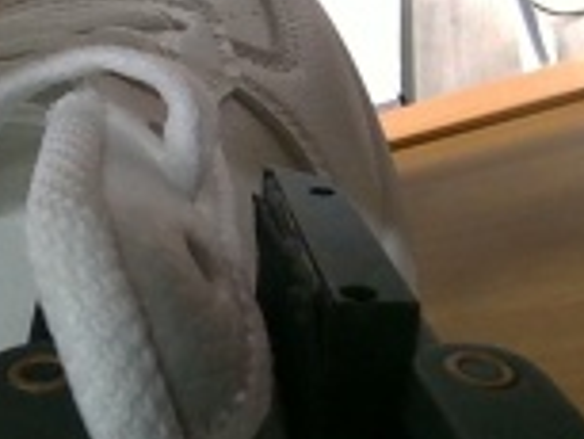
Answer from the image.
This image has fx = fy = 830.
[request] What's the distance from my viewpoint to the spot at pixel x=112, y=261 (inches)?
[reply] Approximately 2.8 inches.
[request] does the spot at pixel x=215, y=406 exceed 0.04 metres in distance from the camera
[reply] Yes.
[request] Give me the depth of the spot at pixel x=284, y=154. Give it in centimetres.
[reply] Approximately 15.4 centimetres.
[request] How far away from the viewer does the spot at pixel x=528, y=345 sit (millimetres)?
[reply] Approximately 206 millimetres.
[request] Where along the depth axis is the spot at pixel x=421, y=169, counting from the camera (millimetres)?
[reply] Approximately 275 millimetres.
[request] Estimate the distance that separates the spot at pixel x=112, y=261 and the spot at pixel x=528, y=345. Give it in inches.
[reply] Approximately 6.0 inches.
